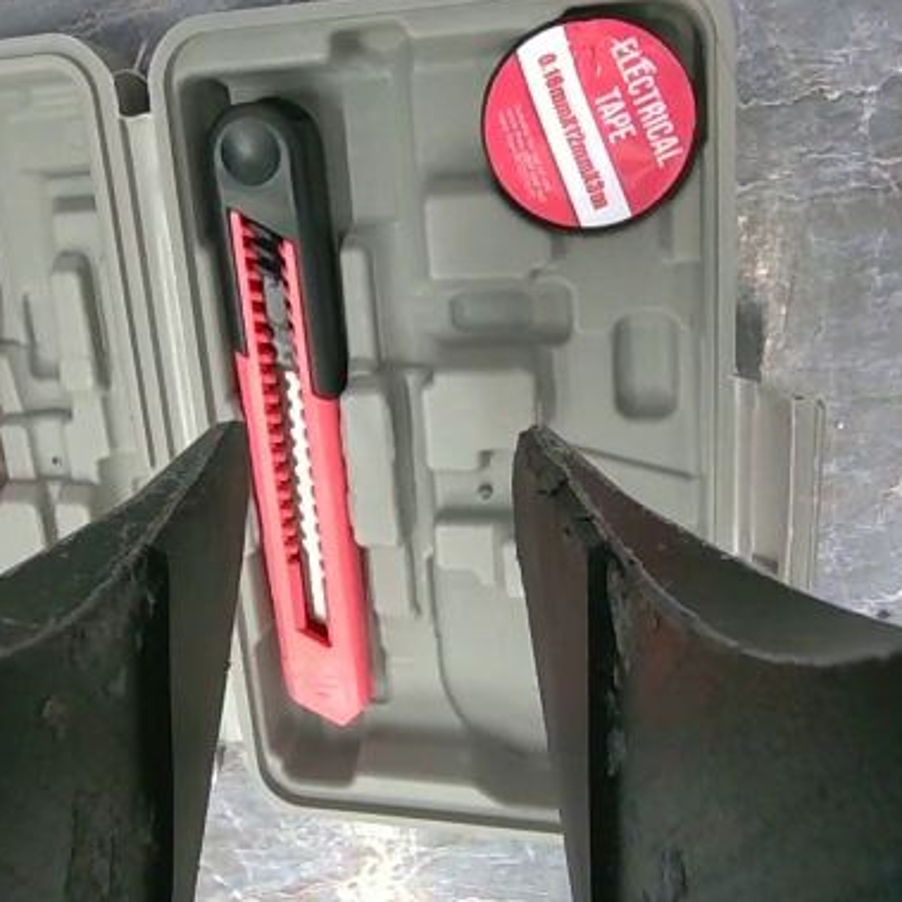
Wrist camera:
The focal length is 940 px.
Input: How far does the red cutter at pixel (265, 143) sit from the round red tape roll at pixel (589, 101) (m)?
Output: 0.070 meters
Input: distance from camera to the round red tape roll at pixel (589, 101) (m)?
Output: 0.189 meters
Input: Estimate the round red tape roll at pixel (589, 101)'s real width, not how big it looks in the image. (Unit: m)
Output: 0.042 meters
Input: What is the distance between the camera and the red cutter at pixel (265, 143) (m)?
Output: 0.205 meters
